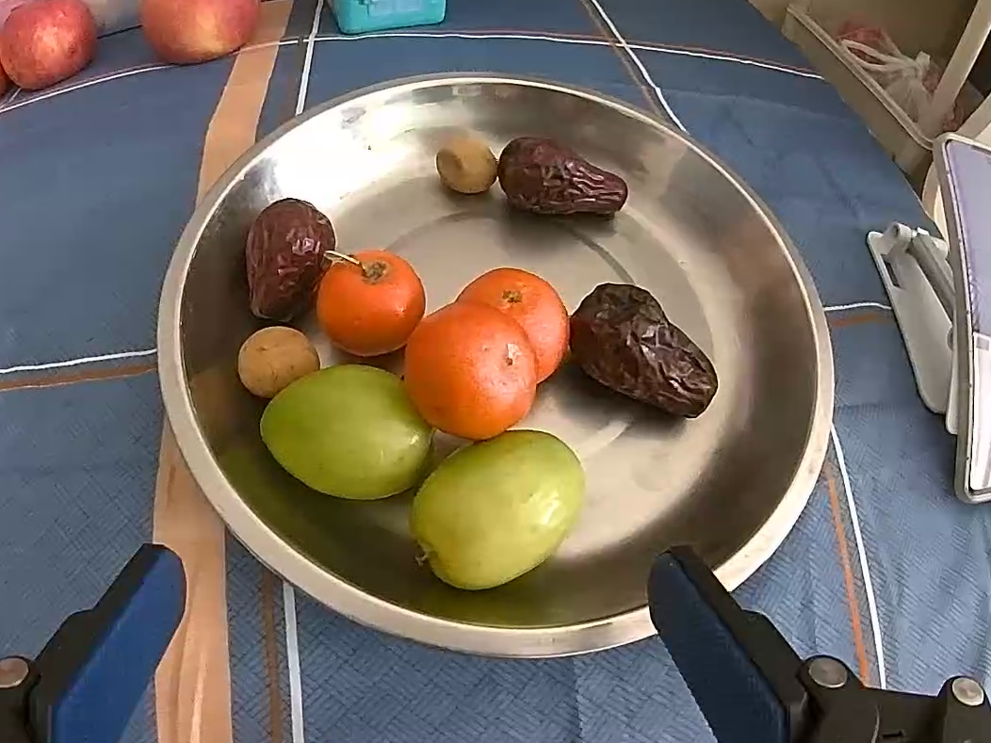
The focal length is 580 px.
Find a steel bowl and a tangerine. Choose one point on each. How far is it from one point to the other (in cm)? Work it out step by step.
Steel bowl: at (722, 482), depth: about 16.8 cm
Tangerine: at (470, 363), depth: about 14.2 cm
Gap in the image plane: about 9.5 cm
Depth gap = 16.8 - 14.2 = 2.6 cm
Straight-line distance = sqrt(gap in the image plane^2 + depth gap^2) = sqrt(9.5^2 + 2.6^2) = 9.8 cm
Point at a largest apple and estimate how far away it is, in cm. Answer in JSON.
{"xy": [198, 10], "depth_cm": 26.6}
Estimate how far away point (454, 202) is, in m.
0.237
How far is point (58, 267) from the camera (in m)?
0.224
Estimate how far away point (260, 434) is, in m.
0.173
